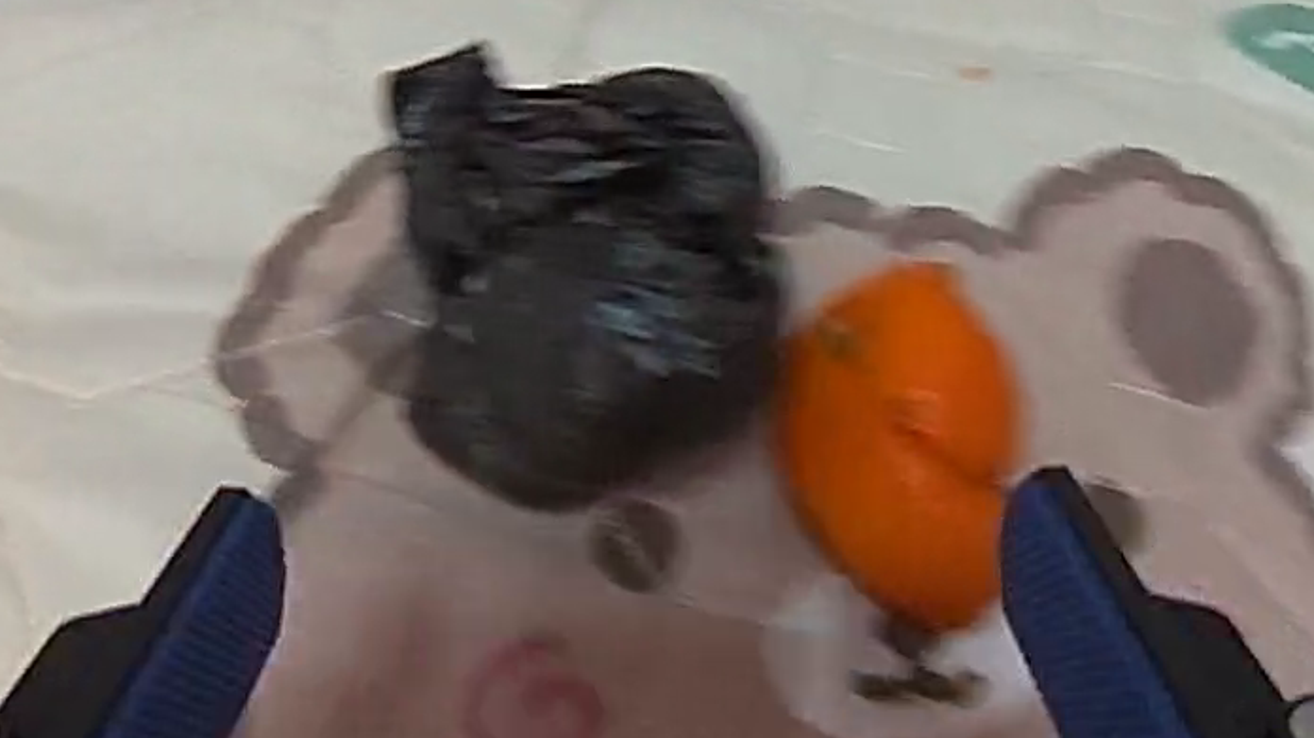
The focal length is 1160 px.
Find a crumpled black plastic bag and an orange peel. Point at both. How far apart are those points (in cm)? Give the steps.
Crumpled black plastic bag: at (588, 282), depth ~ 16.5 cm
Orange peel: at (905, 438), depth ~ 17.6 cm
Offset across the image ~ 5.5 cm
Depth offset = 17.6 - 16.5 = 1.1 cm
Distance = sqrt(offset across the image**2 + depth offset**2) = sqrt(5.5**2 + 1.1**2) = 5.6 cm
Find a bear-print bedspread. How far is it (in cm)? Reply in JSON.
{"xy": [74, 89], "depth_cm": 24.5}
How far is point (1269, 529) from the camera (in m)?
0.199
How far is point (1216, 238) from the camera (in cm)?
24.5
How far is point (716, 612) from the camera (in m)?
0.186
